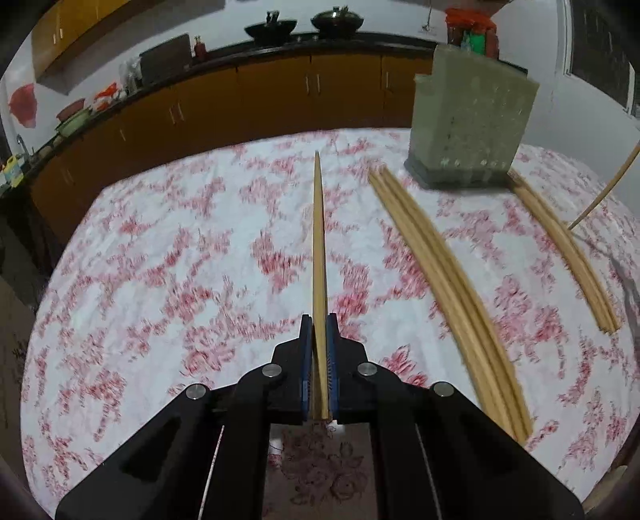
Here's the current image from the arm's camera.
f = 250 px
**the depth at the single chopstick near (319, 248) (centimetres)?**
Depth: 16 centimetres.

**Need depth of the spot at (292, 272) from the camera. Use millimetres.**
Looks like 167 millimetres.

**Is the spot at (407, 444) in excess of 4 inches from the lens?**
No

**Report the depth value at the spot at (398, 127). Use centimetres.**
The spot at (398, 127) sits about 130 centimetres away.

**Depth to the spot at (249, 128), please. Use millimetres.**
About 1190 millimetres from the camera.

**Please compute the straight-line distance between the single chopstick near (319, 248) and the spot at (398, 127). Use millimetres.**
About 1469 millimetres apart.

